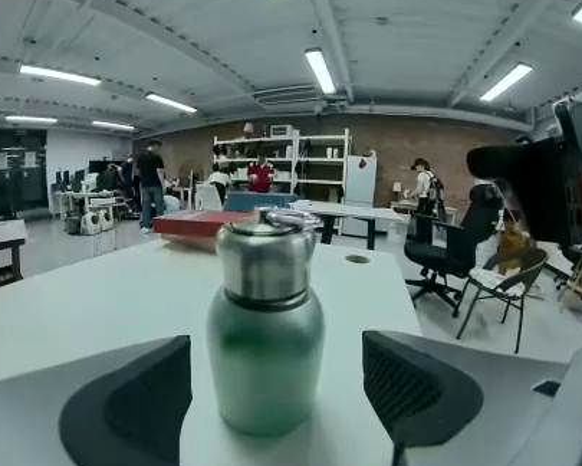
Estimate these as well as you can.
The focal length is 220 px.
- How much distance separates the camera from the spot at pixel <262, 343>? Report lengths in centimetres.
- It's roughly 9.5cm from the lens.
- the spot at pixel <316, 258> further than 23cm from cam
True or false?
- true
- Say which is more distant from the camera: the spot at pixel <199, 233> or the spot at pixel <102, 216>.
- Probably the spot at pixel <102, 216>.
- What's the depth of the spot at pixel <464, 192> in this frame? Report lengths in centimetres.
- Around 357.0cm.
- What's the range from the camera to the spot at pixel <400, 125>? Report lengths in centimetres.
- Roughly 374.8cm from the viewpoint.
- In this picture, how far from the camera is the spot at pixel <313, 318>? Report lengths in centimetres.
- I'd estimate 10.9cm.
